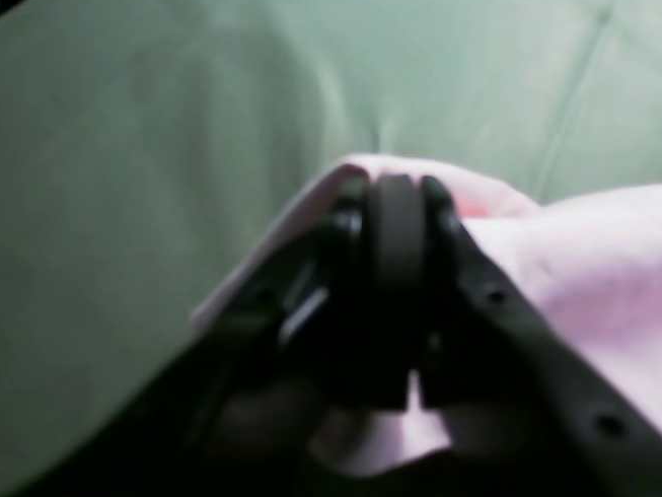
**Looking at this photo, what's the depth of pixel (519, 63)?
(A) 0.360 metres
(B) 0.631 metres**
A

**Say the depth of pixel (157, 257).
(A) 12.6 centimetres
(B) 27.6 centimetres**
B

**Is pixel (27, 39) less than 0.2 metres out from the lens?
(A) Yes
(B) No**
B

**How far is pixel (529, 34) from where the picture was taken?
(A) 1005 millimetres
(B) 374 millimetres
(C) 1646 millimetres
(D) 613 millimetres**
B

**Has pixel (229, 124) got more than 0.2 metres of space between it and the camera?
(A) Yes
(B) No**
A

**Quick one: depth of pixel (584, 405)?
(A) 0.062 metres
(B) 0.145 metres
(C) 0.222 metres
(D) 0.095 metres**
A

